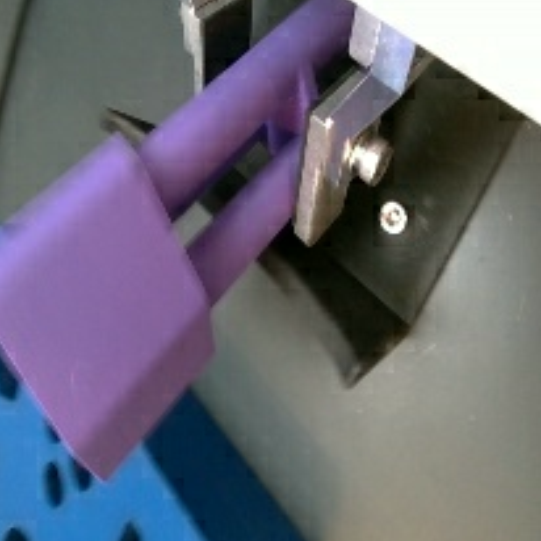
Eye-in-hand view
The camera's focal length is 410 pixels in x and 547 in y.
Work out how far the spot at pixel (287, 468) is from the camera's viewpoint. 20.5 cm
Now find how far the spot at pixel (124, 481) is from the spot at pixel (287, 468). 7.8 cm
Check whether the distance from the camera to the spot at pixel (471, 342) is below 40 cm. yes
